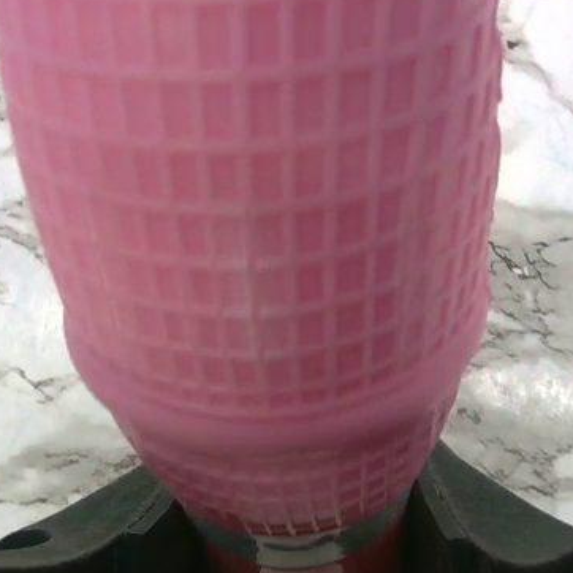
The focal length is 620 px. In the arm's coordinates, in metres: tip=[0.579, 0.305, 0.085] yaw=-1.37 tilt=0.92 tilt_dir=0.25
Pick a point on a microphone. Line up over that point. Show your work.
Microphone: at (246, 238)
Spot straight below the gripper: (312, 419)
Offset right in the image ≈ 0.005 m, after correcting for the viewing angle (in raw pixels, the point is left of the landing spot)
Offset up in the image ≈ 0.024 m
Image right, in the arm's axes = (cos(yaw), sin(yaw)) = (cos(-1.37), sin(-1.37)) = (0.199, -0.980)
Image up, in the arm's axes = (-sin(yaw), cos(yaw)) = (0.980, 0.199)
Move = offset right · image right + offset up · image up = 0.005 · (0.199, -0.980) + 0.024 · (0.980, 0.199) = (0.025, 0.000) m
Goal = tip + move = (0.579, 0.305) + (0.025, 0.000) = (0.604, 0.305) m
Length of the move = √(0.025² + 0.000²) = 0.025 m
Lined up before moving (within 0.02 m)? 0.025 ≥ 0.02, so no
